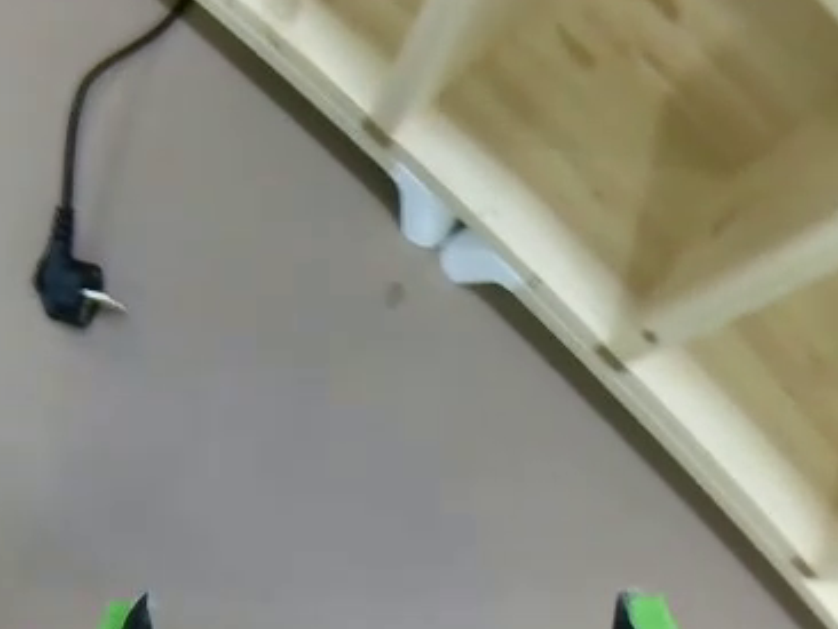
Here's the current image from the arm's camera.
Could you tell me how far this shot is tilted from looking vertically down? 25 degrees
